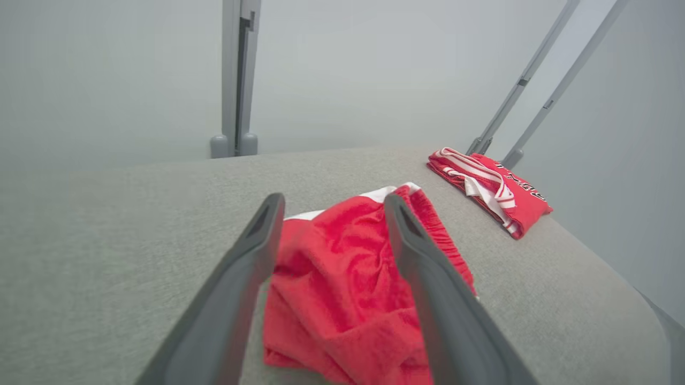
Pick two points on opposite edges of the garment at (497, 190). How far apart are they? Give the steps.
Physical size ≈ 17.9 cm
Endpoints: (445, 147), (535, 222)
Apparent size = sqrt((535 - 445)^2 + (222 - 147)^2) = 117 px
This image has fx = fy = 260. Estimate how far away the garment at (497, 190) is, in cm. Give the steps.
Distance = focal length * physical size / apparent size = 260 * 17.9 / 117 = 39.8 cm
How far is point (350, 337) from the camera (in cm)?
12.3
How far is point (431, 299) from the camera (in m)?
0.07
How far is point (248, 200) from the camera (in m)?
0.29
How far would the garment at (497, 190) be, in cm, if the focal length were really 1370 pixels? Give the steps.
Distance = focal length * physical size / apparent size = 1370 * 17.9 / 117 = 209.6 cm
